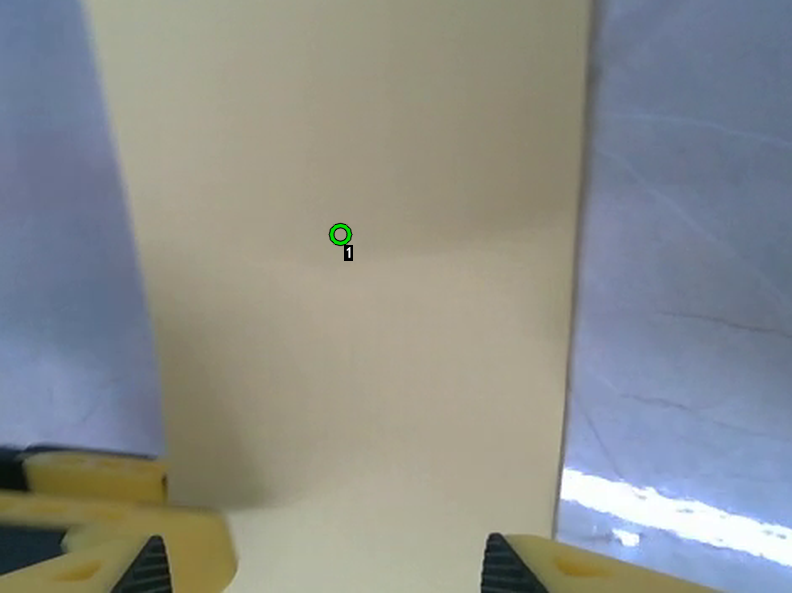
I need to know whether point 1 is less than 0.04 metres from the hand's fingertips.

No.

